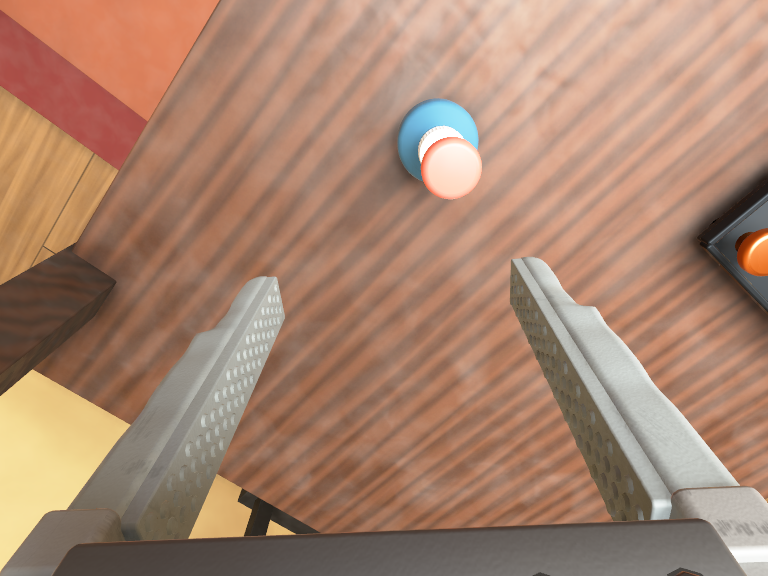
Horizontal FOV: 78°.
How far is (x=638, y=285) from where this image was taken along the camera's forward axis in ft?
1.381

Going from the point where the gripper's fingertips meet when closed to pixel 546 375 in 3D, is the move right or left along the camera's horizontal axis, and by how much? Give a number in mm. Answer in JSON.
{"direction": "right", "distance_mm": 39}

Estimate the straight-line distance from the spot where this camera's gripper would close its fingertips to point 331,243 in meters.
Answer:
0.250

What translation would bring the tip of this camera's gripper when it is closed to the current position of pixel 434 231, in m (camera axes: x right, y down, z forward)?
(0.039, -0.048, 0.235)

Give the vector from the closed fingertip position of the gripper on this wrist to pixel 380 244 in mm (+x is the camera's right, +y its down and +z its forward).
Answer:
(-7, -38, 241)

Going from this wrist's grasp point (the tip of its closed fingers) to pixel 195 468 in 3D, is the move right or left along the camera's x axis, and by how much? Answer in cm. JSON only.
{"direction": "left", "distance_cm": 4.2}

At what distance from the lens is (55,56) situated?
1.060 meters

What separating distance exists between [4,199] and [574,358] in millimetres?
1526

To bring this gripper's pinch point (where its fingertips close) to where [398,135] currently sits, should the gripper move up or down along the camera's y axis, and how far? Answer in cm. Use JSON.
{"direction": "up", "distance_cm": 11.3}

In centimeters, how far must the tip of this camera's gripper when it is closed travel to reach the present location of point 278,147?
25.1

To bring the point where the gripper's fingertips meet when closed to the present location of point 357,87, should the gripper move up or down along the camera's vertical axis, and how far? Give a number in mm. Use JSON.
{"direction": "up", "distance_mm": 150}

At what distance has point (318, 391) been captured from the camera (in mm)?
477

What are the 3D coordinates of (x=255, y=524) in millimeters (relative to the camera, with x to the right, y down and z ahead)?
(-232, 428, 863)

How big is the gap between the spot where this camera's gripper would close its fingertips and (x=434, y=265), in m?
0.253

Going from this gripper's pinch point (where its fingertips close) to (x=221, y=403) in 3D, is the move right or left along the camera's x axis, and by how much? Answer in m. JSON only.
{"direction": "left", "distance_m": 0.042}

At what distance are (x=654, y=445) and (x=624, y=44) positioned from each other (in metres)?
0.352

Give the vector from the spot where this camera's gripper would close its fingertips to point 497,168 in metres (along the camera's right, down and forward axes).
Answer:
(0.087, -0.095, 0.212)

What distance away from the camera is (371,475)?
0.525 m

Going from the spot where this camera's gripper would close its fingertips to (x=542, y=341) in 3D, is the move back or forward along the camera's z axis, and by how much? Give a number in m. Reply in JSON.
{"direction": "back", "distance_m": 0.042}

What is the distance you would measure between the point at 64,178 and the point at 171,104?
3.463 feet
